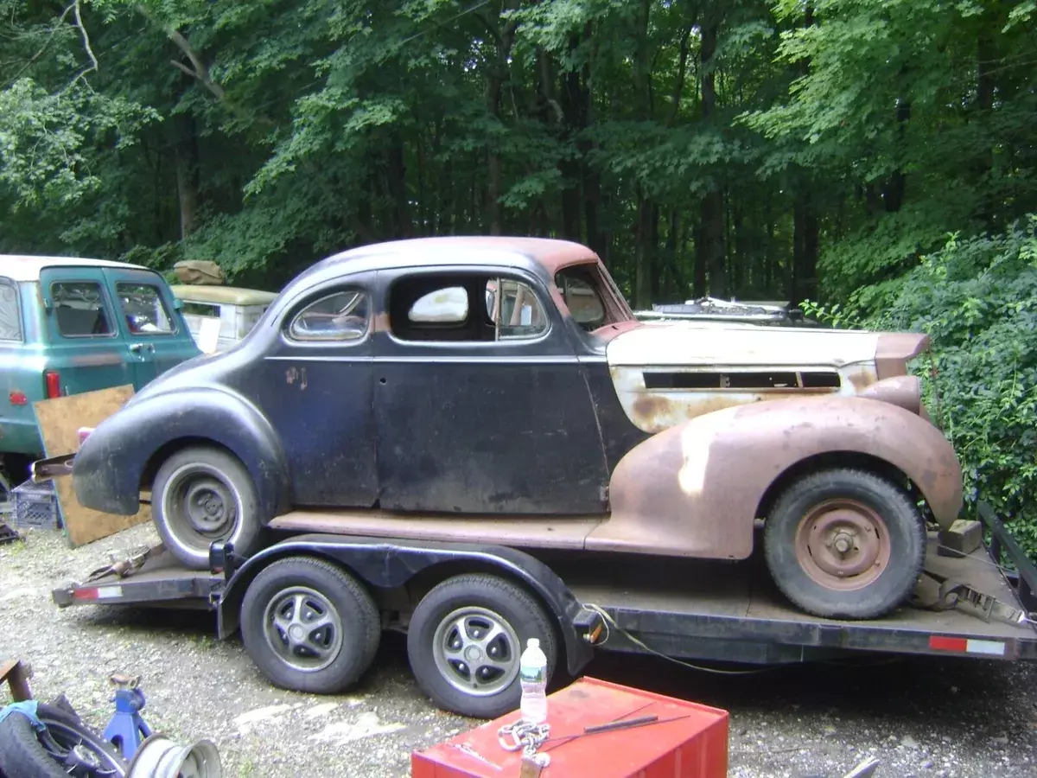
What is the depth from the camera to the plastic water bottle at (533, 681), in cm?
322.3
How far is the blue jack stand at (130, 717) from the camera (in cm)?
374.8
